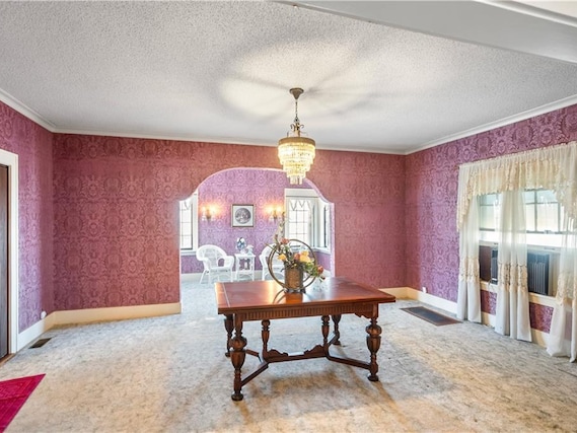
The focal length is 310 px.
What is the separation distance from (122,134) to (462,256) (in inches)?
201

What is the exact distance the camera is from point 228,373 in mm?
2732

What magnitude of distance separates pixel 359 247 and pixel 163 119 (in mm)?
3713

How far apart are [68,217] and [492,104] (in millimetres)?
5379

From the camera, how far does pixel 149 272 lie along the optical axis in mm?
4368

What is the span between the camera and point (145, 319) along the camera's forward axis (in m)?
4.18

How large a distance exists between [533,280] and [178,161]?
188 inches

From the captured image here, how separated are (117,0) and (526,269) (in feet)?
14.9

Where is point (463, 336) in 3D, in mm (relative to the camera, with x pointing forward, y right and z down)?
(3744, 2080, 1424)

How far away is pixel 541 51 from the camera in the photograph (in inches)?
59.4

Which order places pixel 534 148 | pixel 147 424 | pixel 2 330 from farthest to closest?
pixel 534 148 → pixel 2 330 → pixel 147 424

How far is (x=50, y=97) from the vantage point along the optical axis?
2956 millimetres

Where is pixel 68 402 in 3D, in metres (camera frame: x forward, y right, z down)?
(2.27, -1.69, 1.42)

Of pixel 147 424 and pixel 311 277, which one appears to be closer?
pixel 147 424

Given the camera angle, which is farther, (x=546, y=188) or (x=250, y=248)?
(x=250, y=248)

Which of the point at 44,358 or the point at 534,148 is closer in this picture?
the point at 44,358

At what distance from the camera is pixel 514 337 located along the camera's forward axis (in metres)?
3.68

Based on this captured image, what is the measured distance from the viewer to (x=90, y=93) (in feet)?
9.41

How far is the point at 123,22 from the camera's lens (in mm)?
1828

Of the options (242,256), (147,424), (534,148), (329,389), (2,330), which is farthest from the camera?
(242,256)

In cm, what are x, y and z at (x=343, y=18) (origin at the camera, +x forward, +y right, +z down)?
(185, 32, -118)

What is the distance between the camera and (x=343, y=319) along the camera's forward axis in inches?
166

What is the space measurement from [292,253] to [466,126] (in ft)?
10.2
